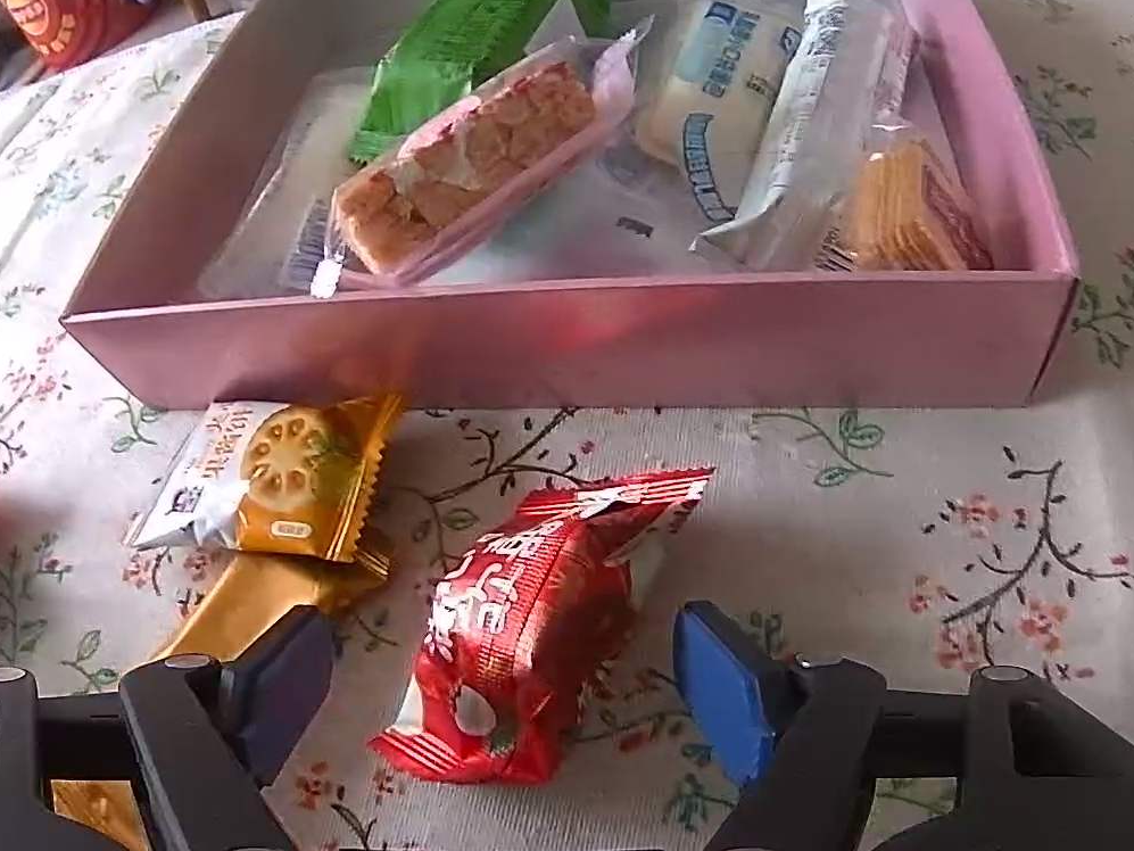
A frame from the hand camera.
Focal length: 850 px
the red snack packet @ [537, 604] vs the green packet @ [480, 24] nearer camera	the red snack packet
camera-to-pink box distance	18 cm
